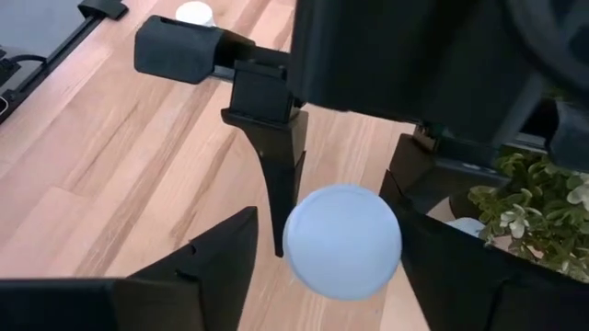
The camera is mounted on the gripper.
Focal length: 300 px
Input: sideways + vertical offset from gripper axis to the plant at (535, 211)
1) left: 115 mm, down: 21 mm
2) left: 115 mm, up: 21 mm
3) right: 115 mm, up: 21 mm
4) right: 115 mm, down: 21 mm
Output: 4
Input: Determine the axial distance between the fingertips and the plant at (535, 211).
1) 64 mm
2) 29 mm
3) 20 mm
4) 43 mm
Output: 4
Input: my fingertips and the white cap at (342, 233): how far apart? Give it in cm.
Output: 1.4 cm
